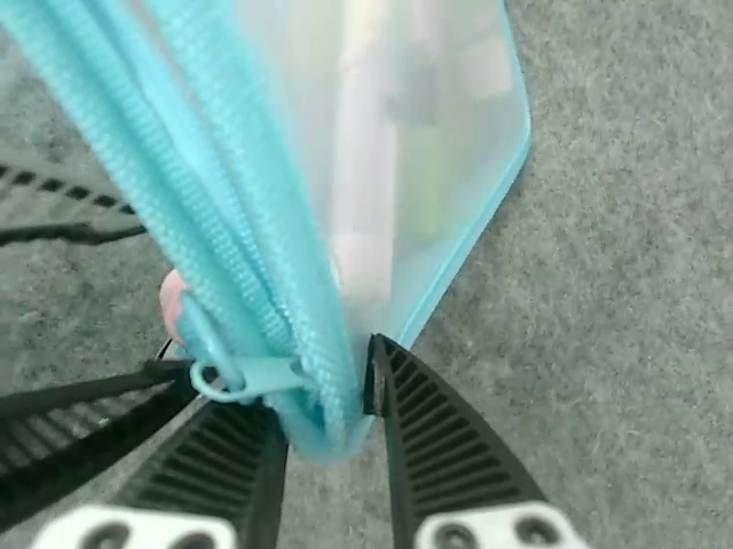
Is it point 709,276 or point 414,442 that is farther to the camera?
point 709,276

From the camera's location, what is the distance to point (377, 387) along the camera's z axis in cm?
11.9

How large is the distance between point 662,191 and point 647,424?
12.1cm

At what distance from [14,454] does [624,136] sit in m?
0.283

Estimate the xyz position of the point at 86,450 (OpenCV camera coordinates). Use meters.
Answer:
(-0.062, 0.037, 0.111)

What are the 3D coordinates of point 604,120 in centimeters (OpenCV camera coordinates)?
(11.7, -8.0, 26.8)

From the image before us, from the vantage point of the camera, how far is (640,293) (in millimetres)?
266

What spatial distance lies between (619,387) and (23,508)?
0.250m

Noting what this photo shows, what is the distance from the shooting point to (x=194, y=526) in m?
0.074

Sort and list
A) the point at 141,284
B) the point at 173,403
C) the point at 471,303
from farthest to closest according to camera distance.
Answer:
1. the point at 471,303
2. the point at 141,284
3. the point at 173,403

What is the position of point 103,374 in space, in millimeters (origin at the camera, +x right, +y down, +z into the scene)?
(-114, 42, 216)

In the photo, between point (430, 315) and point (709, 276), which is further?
point (709, 276)

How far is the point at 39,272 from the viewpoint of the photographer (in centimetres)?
21.3

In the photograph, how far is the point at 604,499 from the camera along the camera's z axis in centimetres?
25.7

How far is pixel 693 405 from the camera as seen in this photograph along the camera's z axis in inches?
10.58

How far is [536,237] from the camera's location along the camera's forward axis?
0.843 feet

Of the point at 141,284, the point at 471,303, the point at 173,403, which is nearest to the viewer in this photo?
the point at 173,403

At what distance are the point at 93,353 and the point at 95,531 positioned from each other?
0.165 m

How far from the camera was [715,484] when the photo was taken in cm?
26.9

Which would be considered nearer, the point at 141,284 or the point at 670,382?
the point at 141,284

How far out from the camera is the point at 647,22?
0.277 meters

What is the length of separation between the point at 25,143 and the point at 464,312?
204 mm

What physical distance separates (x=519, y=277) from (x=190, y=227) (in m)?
0.191
